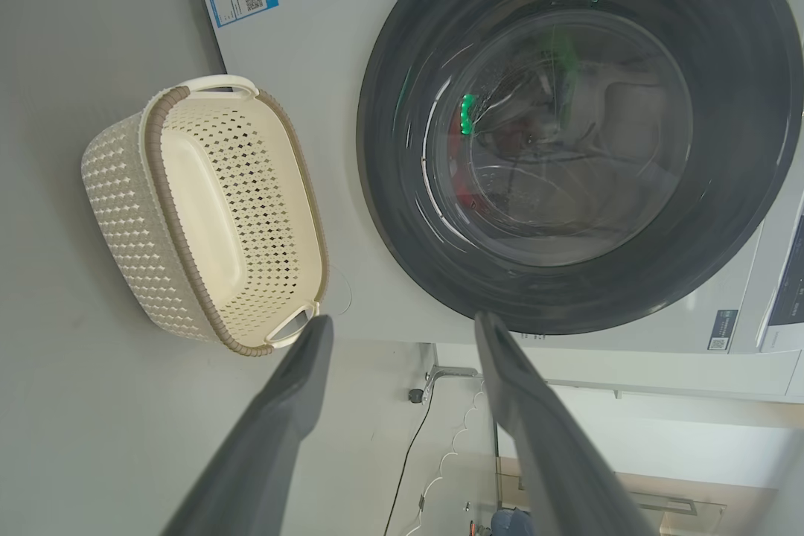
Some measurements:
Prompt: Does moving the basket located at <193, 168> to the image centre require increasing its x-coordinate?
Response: yes

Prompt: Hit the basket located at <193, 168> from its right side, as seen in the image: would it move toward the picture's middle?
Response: no

